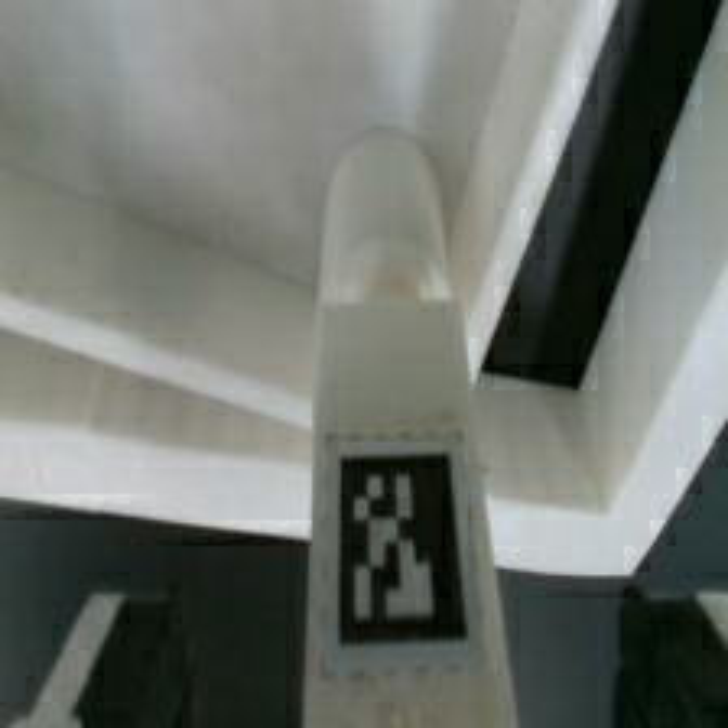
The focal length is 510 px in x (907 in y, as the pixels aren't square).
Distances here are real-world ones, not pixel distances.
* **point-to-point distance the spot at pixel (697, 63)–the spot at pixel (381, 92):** 8 cm
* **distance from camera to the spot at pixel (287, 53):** 12 cm
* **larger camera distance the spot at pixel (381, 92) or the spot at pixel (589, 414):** the spot at pixel (589, 414)
